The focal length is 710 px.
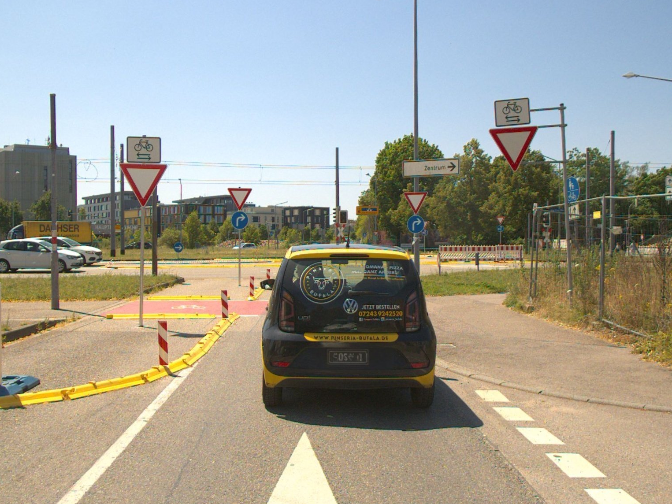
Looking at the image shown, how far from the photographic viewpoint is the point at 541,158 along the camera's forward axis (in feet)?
263

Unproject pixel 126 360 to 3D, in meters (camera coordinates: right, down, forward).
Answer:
(-2.71, 1.33, 9.13)

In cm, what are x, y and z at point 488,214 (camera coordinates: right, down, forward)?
(1706, -399, 8049)

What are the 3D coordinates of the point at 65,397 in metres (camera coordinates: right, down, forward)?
(-2.68, 1.37, 6.99)

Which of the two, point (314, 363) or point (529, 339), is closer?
point (314, 363)

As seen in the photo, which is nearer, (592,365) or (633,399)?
(633,399)

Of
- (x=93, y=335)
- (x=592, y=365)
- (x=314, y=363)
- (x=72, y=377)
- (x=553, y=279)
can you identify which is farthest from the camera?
(x=553, y=279)

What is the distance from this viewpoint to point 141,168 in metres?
12.9

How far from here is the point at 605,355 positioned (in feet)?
29.5

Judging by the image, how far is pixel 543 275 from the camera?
51.5ft

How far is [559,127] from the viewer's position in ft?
42.2

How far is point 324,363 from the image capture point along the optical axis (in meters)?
5.83

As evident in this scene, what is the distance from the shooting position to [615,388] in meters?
7.46

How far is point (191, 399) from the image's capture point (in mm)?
6963

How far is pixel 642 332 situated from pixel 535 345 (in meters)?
1.55

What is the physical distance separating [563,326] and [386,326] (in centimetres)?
630

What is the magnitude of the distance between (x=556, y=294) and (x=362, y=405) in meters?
8.14

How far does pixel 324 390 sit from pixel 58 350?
5309 mm

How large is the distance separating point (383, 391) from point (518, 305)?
8.42 meters

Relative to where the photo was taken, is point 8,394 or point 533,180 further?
point 533,180

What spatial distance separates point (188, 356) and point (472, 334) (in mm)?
4454

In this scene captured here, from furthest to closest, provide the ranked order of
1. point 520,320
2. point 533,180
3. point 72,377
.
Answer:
1. point 533,180
2. point 520,320
3. point 72,377

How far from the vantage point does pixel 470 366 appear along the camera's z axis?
866 cm
